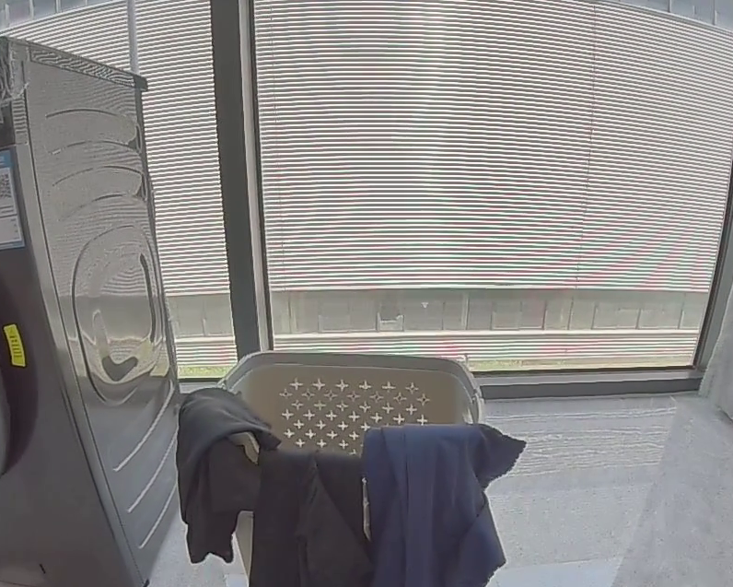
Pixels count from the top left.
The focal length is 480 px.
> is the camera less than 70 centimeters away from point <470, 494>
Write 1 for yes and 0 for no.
1
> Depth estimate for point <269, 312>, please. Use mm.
1349 millimeters.
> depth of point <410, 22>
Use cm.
116.6 centimeters.
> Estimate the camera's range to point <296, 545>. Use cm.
57.8 centimeters.
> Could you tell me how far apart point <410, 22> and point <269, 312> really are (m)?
0.863 meters.
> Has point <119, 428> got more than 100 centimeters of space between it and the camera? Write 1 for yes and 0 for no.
0
